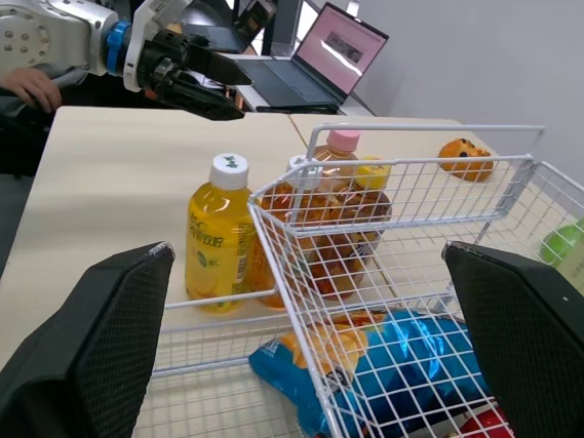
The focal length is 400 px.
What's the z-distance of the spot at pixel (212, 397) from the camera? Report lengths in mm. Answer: 315 millimeters
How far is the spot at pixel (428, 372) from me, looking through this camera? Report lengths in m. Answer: 0.262 meters
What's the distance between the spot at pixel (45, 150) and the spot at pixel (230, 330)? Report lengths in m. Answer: 0.372 meters
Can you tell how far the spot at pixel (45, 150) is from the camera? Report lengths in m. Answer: 0.525 meters
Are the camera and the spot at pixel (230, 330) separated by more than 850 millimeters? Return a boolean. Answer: false
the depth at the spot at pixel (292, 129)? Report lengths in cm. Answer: 68.2 centimeters
